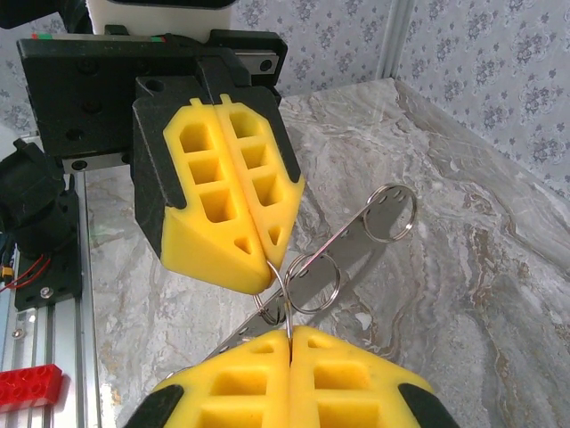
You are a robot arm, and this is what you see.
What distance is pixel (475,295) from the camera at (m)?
0.436 m.
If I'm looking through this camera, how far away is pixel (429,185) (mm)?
580 mm.
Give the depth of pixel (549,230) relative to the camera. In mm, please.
517 mm.
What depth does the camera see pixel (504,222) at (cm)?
52.7 cm.
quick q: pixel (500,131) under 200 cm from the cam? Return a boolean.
True
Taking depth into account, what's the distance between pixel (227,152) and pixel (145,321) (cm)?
35.1 cm.
